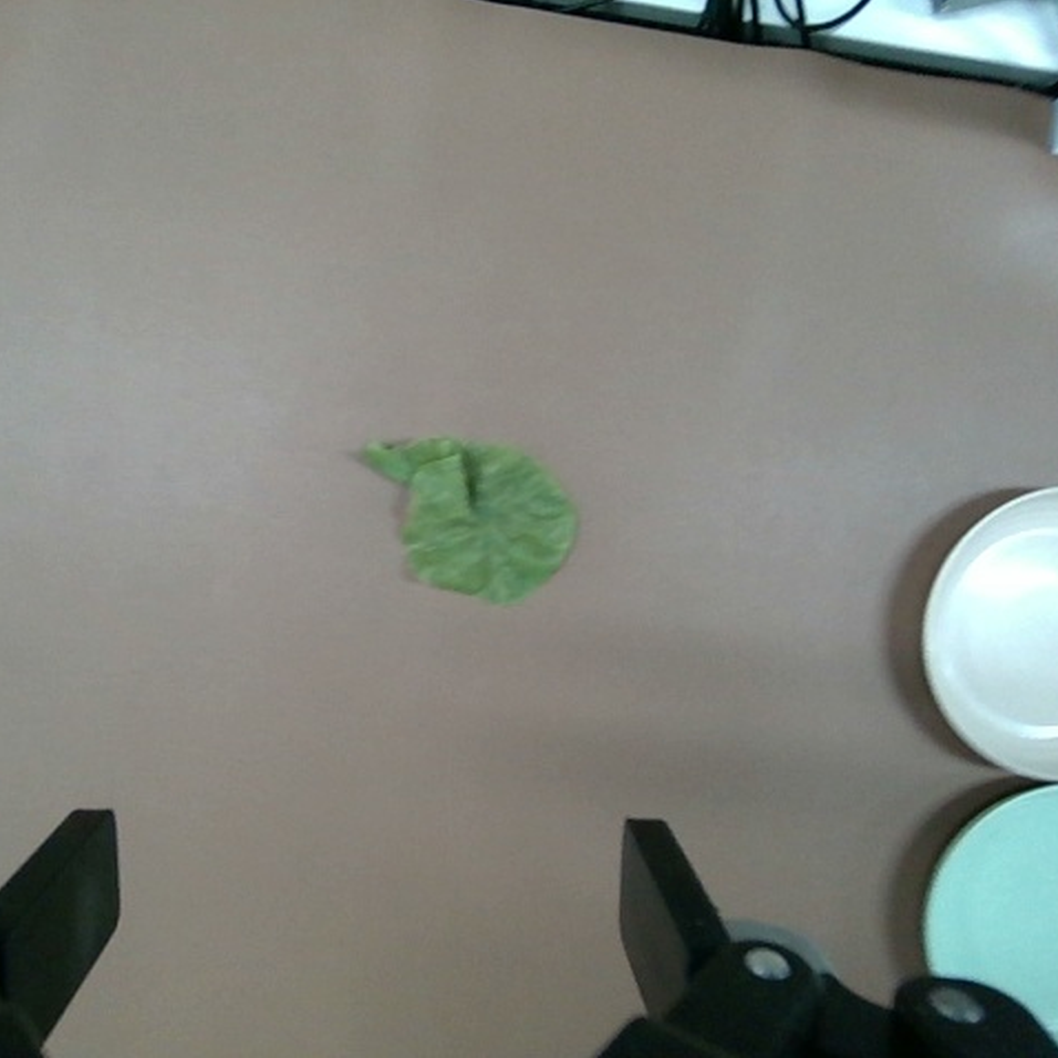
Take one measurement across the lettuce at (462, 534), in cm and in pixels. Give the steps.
Actual span: about 9.9 cm
Edges: (455, 591), (475, 446)
Apparent span = sqrt((475 - 455)^2 + (591 - 446)^2) = 146 px
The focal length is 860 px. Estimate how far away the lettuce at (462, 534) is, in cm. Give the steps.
Depth = focal length * actual span / apparent span = 860 * 9.9 / 146 = 58.3 cm
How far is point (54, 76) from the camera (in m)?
0.570
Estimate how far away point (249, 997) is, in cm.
58.8
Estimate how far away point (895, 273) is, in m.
0.587
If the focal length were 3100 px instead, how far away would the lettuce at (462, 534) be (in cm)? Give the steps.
Depth = focal length * actual span / apparent span = 3100 * 9.9 / 146 = 210.2 cm
